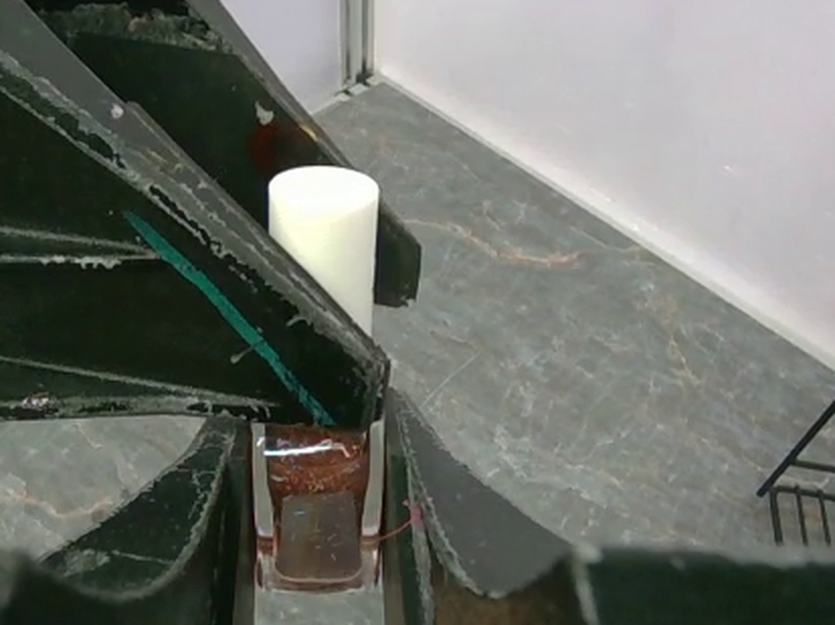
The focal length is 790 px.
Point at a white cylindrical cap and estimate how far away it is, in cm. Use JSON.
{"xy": [322, 205], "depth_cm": 10.6}
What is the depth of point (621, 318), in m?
0.71
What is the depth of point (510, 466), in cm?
61.1
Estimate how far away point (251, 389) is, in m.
0.12
